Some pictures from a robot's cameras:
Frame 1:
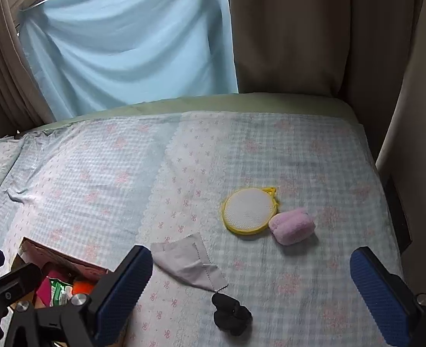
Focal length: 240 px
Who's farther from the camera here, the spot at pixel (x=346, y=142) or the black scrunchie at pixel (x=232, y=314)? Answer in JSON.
{"value": "spot at pixel (x=346, y=142)"}
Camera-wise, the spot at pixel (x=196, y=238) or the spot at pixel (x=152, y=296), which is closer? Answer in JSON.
{"value": "spot at pixel (x=152, y=296)"}
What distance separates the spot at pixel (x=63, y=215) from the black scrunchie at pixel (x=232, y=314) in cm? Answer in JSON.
{"value_cm": 54.8}
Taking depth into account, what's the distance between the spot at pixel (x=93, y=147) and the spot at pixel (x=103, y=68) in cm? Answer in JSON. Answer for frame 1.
{"value_cm": 54.0}
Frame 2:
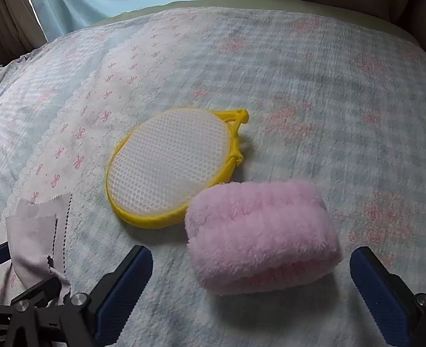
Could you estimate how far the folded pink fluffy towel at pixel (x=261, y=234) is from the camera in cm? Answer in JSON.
{"value_cm": 9.3}
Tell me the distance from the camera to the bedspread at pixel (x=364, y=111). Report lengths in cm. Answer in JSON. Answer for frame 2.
{"value_cm": 17.4}
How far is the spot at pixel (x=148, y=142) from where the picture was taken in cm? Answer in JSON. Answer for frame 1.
{"value_cm": 69.9}
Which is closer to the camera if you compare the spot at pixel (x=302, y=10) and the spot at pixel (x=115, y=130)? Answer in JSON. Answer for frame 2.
{"value": "spot at pixel (x=115, y=130)"}
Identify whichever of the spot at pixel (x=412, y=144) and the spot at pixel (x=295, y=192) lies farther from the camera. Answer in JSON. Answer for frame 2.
{"value": "spot at pixel (x=412, y=144)"}
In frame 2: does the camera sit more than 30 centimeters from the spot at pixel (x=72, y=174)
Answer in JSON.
{"value": false}
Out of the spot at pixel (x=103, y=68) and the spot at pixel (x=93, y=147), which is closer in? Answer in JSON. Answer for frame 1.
{"value": "spot at pixel (x=93, y=147)"}
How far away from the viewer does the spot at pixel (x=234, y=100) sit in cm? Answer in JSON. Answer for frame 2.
{"value_cm": 21.3}
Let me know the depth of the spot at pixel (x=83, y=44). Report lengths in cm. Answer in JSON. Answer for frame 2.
{"value_cm": 45.0}
